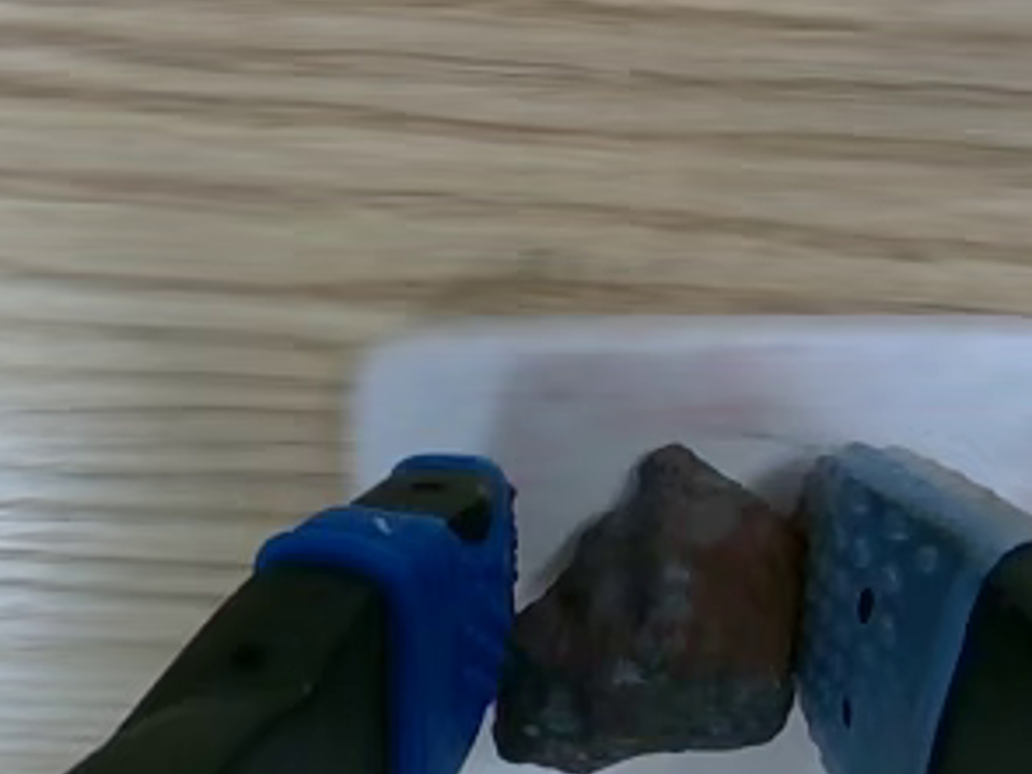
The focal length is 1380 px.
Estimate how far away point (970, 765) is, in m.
0.109
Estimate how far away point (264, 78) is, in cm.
11.9
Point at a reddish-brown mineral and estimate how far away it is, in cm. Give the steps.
Pixel: (662, 642)
Edge pixels: (536, 602), (794, 623)
Size in the image = √((794 - 536)² + (623 - 602)²) = 259 px
Physical size ≈ 2.5 cm
Distance from the camera = focal length × physical size / size in the image = 1380 × 2.5 / 259 = 13.3 cm
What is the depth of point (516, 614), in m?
0.134
